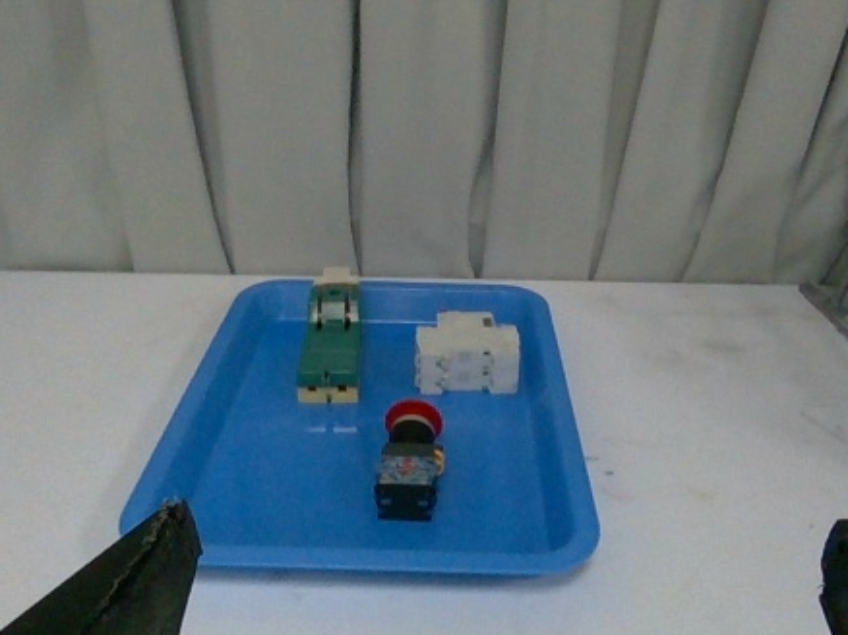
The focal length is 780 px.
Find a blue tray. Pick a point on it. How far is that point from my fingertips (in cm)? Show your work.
Where the fingertips would meet: pixel (494, 513), depth ≈ 10.2 cm
Blue tray: pixel (275, 473), depth ≈ 50.8 cm
Ahead = object depth - fingertip depth = 50.8 - 10.2 = 40.6 cm
Right of the fingertips ≈ -10.8 cm
Down from the fingertips ≈ 5.9 cm
Distance = √(ahead² + right² + down²) = √(40.6² + (-10.8)² + 5.9²) = 42.4 cm
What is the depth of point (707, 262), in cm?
72.4
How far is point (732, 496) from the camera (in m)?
0.49
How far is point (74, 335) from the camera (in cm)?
65.2
